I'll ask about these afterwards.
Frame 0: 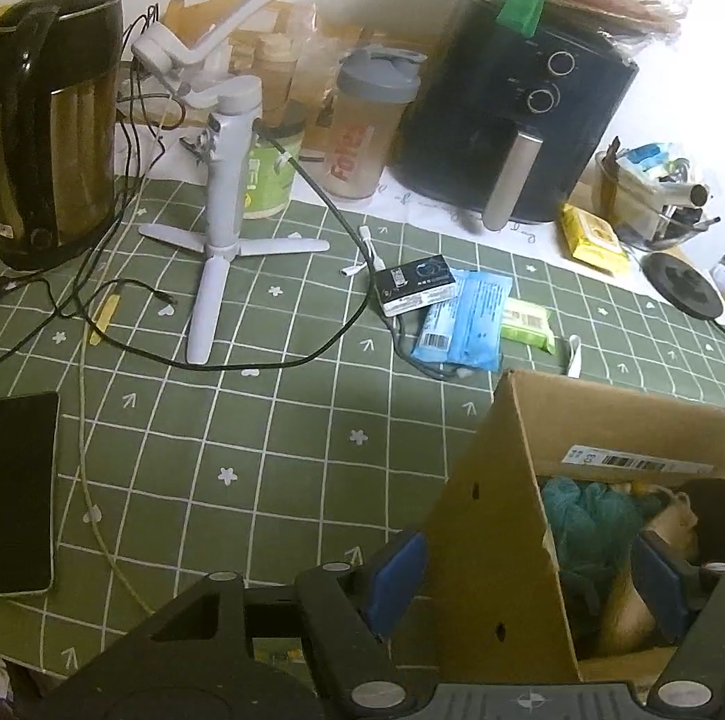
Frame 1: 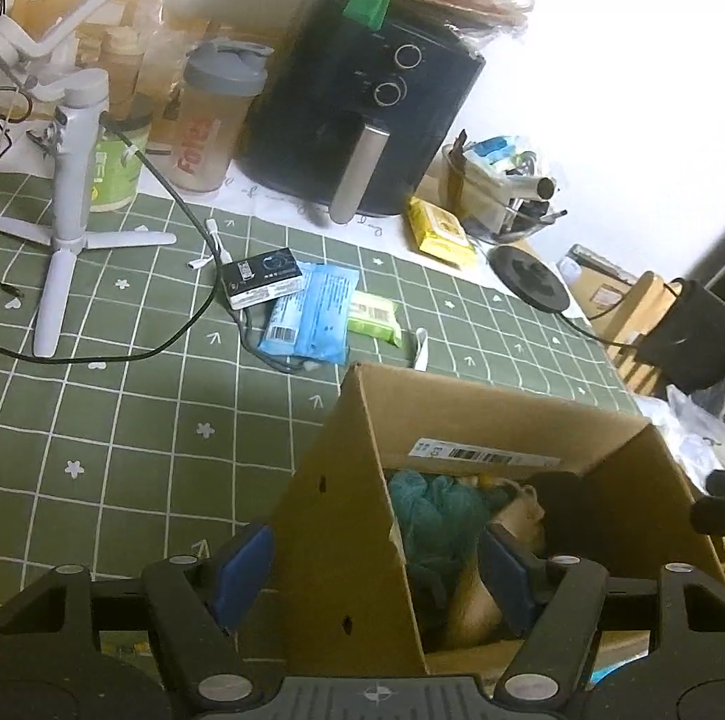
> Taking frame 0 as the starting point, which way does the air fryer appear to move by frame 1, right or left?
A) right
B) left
B
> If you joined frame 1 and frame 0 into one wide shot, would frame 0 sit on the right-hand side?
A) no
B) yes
A
